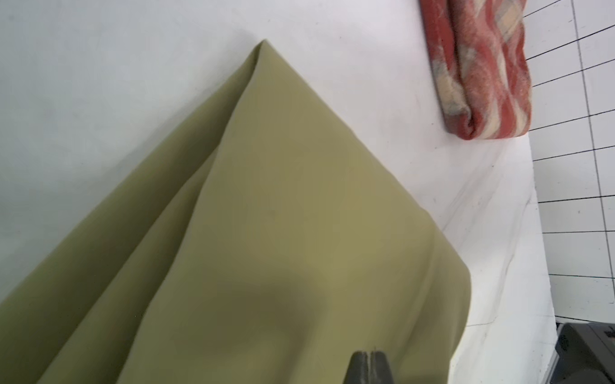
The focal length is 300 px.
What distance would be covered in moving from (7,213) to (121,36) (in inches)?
2.67

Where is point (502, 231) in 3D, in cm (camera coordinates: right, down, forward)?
(26.7, 5.2, 37.8)

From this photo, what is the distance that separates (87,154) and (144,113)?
24mm

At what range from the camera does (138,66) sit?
0.434ft

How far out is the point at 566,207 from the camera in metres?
0.53

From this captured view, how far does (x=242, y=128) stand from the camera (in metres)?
0.14

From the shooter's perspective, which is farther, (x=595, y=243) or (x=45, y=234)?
(x=595, y=243)

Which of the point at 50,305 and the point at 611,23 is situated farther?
the point at 611,23

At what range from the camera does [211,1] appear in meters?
0.15

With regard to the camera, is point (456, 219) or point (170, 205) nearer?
point (170, 205)

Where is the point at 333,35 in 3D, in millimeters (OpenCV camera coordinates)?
(19, -98, 205)

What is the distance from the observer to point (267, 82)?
153 millimetres

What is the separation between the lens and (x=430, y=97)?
28.5cm

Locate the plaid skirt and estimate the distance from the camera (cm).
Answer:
(481, 39), 27.7 cm

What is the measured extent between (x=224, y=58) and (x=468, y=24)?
0.25m

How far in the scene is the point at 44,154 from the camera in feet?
0.37

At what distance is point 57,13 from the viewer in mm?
119

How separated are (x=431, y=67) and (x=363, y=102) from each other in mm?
123
